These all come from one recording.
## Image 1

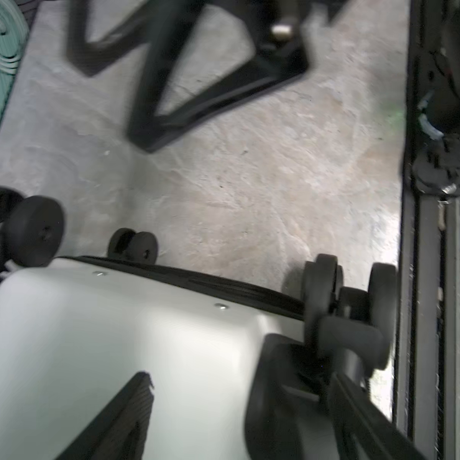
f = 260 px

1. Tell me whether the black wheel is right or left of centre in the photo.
Left
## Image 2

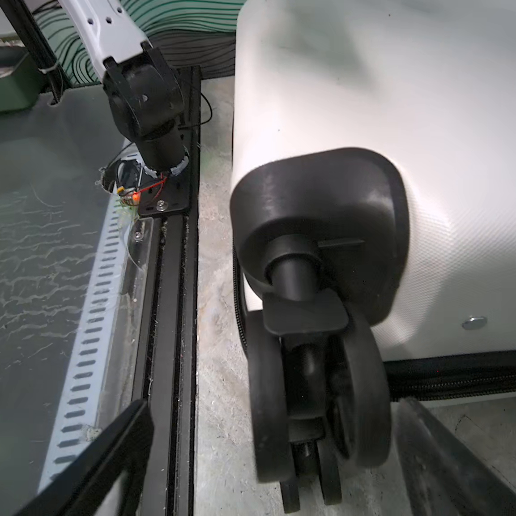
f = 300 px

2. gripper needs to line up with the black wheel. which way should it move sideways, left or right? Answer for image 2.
Right
